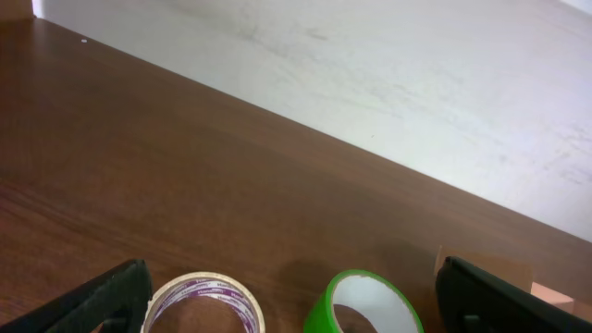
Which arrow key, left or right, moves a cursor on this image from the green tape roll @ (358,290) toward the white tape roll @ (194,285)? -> left
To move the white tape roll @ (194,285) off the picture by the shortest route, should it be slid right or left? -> left
